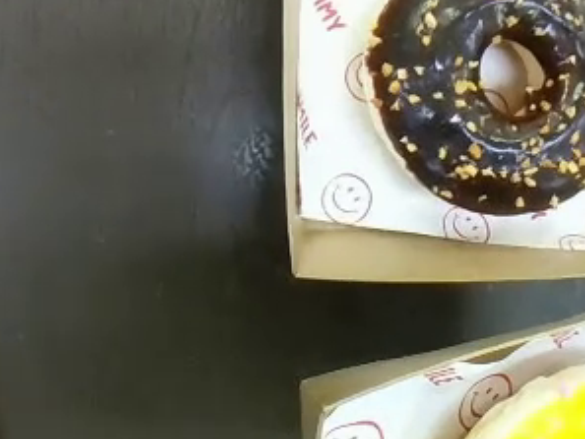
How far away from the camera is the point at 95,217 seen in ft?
0.839

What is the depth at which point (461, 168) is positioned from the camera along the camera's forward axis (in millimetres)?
222

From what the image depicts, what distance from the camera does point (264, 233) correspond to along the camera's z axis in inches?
10.32

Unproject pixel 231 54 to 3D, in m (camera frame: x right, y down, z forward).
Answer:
(-0.022, -0.060, 0.252)

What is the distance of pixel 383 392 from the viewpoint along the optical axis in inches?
5.90

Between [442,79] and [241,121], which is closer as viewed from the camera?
[442,79]

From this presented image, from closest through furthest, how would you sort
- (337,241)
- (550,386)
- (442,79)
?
1. (550,386)
2. (442,79)
3. (337,241)

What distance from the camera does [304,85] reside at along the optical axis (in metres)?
0.245

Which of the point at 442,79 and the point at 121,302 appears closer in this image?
the point at 442,79

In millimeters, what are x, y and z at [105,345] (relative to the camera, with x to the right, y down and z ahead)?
(-72, 46, 263)

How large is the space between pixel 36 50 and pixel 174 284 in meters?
0.101

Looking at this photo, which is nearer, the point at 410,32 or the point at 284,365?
the point at 410,32

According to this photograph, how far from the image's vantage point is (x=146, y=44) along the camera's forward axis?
249 mm

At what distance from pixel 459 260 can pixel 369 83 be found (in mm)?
70

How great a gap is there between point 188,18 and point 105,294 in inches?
4.13

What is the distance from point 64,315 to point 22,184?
0.052 metres

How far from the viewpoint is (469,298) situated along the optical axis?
0.272m

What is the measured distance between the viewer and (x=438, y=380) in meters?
0.155

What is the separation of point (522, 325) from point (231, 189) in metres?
0.128

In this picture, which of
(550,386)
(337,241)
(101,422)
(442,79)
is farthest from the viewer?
(101,422)

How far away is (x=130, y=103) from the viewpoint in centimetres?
25.1

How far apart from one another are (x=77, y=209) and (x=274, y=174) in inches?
2.88

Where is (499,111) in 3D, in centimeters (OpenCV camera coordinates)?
(6.7, -3.7, 22.8)
